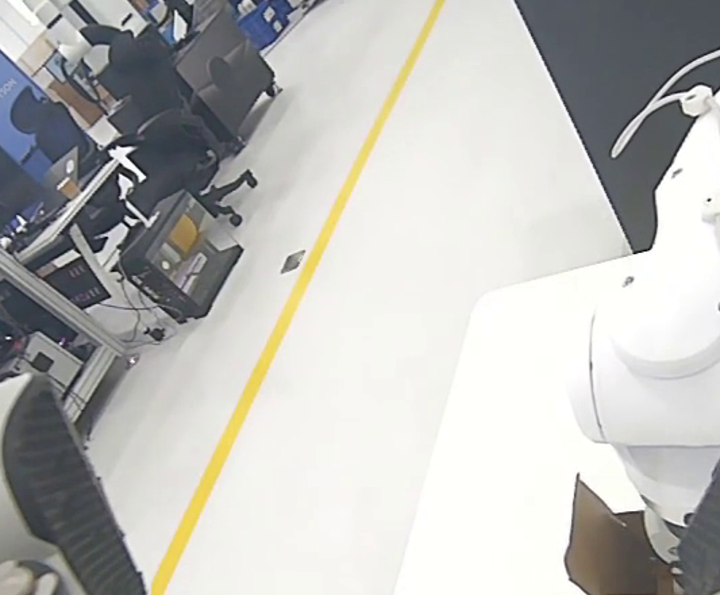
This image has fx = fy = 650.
point column 246, row 191 camera range - 13.2 feet
less depth (point column 246, row 62 vs point column 192, row 272) - point column 192, row 272
camera-to-point column 278, row 572 distance - 5.7 feet
point-to-point distance point column 315, row 365–point column 192, row 272 - 4.0 feet
point column 315, row 365 distance from viewpoint - 7.7 feet
depth reading for point column 509, row 73 - 9.7 feet
point column 139, row 423 camera depth - 9.5 feet
point-to-point distance point column 139, row 423–point column 246, row 62 - 9.6 feet
